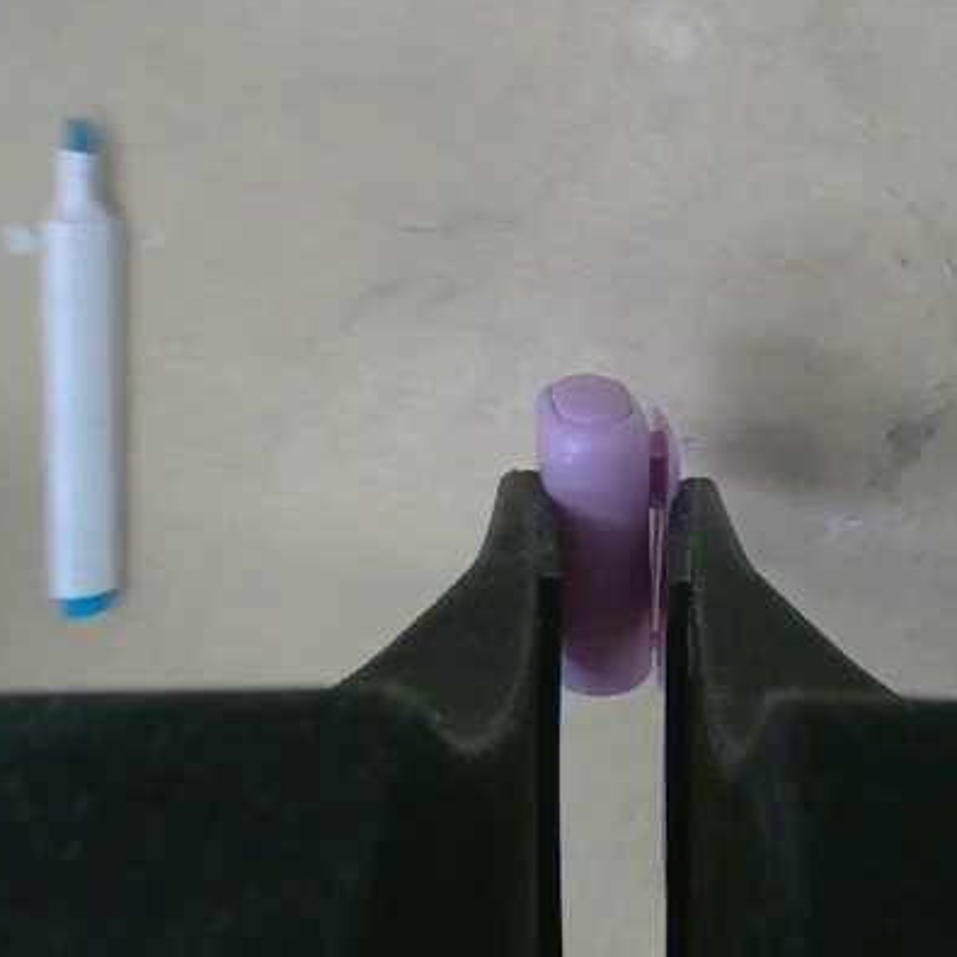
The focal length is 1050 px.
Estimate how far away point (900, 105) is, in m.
0.157
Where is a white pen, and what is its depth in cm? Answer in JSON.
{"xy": [78, 231], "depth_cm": 20.6}
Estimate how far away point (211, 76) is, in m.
0.195
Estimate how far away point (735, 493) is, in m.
0.183
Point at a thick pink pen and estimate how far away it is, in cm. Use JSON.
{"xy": [606, 459], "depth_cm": 12.7}
